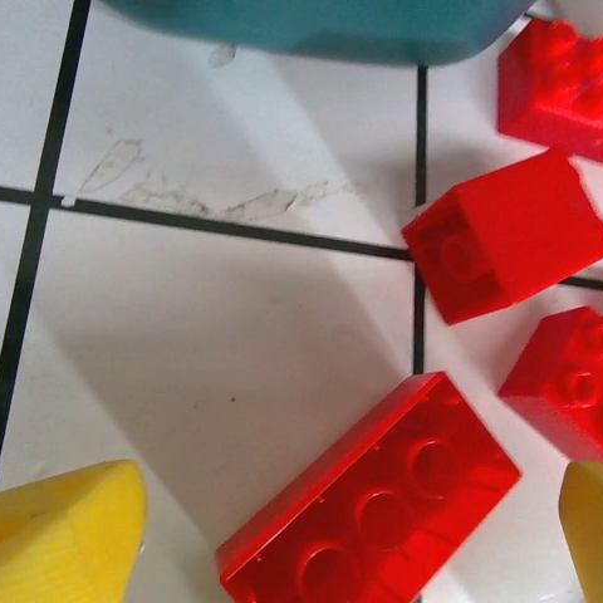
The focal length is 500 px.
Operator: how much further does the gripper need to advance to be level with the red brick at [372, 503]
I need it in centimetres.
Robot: 1.1 cm
